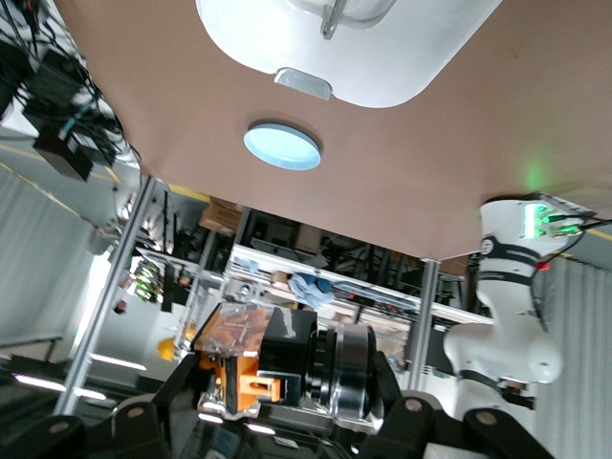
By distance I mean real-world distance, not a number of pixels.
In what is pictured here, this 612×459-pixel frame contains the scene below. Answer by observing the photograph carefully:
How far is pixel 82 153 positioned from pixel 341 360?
126.9cm

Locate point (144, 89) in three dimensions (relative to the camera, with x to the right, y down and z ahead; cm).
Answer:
(-34.7, -30.1, 78.1)

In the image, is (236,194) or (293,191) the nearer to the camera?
(293,191)

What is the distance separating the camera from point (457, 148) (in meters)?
0.72

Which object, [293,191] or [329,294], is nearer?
[293,191]

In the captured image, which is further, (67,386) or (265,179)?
(67,386)

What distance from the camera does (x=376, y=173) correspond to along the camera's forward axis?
908mm

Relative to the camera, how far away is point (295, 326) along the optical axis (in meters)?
0.14

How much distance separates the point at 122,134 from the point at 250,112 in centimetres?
47.3

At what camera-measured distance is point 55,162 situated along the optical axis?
3.589 feet

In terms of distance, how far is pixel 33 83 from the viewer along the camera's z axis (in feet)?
2.78

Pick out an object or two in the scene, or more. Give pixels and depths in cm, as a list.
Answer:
- switch (245,362): 13.1 cm

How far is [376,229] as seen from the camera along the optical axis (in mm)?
1318

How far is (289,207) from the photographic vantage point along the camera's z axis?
51.39 inches

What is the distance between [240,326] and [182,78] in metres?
0.70

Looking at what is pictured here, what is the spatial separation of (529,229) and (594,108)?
32.1cm

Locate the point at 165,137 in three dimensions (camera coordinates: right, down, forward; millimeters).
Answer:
(-382, -252, 989)

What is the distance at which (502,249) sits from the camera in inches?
32.23
